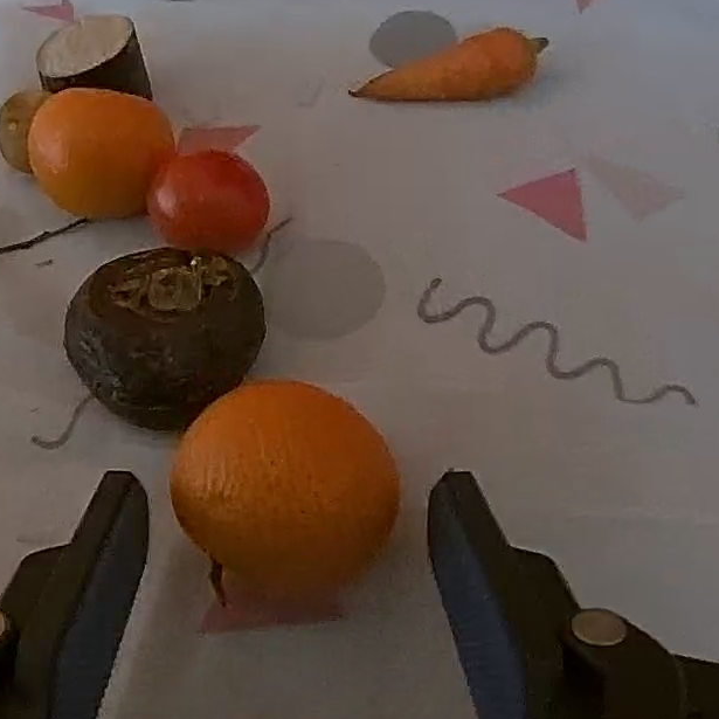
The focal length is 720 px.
Question: Someone sees this photo directly on a screen. Which half, right or left, should they look at to find the red tomato at (207, 200)?
Answer: Left.

Question: If each object's y is its pixel distance from the top edge of the image, which is farther from zero, the orange at (285, 484) or the red tomato at (207, 200)?
Answer: The orange.

Question: Suppose the dark wrinkled fruit at (161, 331) slid a tiny bit left within the picture. Would its on-screen distance from the orange at (285, 484) grow?
Answer: Yes.

Question: In this frame rotated by 180 degrees, is the orange at (285, 484) to the right or left of the dark wrinkled fruit at (161, 331)?
Answer: Left.

